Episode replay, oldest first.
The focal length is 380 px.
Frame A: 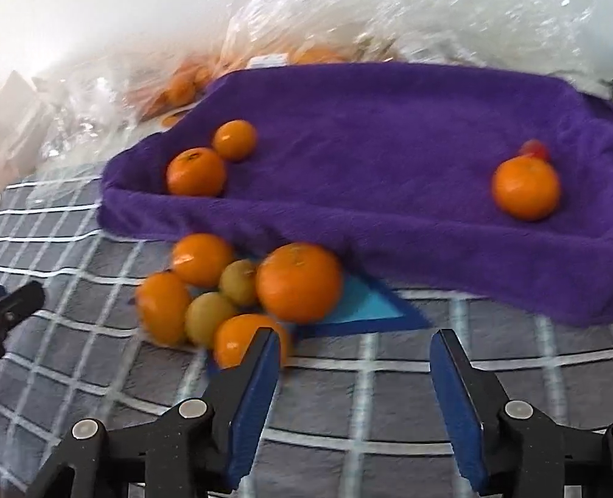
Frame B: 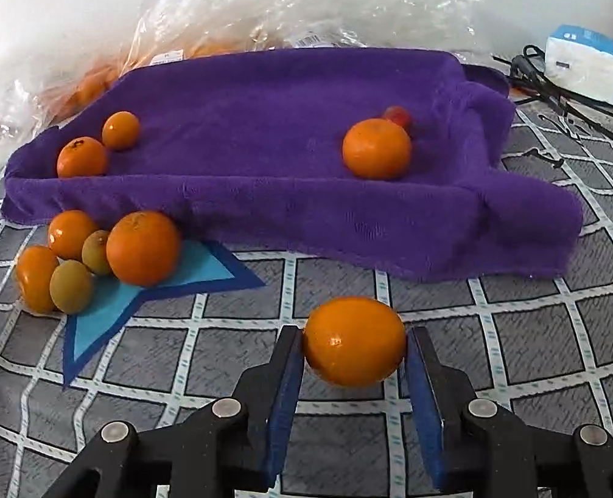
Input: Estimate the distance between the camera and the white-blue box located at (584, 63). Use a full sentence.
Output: The white-blue box located at (584, 63) is at a depth of 0.268 metres.
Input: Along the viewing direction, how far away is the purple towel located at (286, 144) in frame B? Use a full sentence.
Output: From the look of it, the purple towel located at (286, 144) in frame B is 0.250 metres from the camera.
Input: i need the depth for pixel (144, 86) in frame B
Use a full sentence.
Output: From the lens, pixel (144, 86) in frame B is about 0.337 metres away.
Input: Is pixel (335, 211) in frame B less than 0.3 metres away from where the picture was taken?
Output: yes
